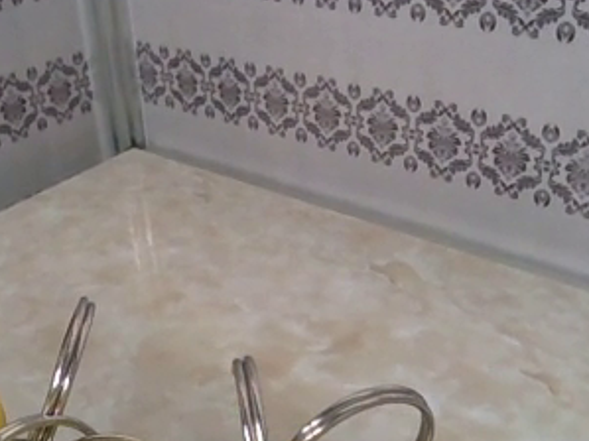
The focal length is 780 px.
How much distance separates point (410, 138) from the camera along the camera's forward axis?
0.680 m

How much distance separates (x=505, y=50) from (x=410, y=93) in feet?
0.305

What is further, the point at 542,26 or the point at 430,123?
the point at 430,123

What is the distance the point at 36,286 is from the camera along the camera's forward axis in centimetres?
61.6

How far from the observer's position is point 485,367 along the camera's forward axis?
513 mm

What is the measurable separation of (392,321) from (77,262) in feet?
0.882

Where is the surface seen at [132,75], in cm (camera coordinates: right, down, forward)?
(-18.2, -16.3, 86.8)

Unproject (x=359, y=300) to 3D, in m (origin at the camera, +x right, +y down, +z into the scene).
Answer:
(0.048, 0.060, 0.584)

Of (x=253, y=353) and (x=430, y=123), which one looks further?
(x=430, y=123)

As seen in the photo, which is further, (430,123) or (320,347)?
(430,123)

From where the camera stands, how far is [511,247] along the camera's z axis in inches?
25.72

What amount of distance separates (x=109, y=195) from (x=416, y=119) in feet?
0.999

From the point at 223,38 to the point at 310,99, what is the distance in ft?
0.372

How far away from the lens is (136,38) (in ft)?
2.767

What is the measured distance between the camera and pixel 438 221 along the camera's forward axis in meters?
0.690

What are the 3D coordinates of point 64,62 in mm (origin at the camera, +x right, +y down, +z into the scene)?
(-247, -170, 823)

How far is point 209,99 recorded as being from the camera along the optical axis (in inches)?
31.97

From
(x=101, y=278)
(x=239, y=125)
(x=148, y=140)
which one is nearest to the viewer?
(x=101, y=278)

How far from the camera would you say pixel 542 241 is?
0.637 metres

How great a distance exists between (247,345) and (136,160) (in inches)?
13.70

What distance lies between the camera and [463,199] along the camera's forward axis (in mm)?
671

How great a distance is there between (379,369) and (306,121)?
0.995 feet

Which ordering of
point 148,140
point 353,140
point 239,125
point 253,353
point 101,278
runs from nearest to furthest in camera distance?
point 253,353 → point 101,278 → point 353,140 → point 239,125 → point 148,140
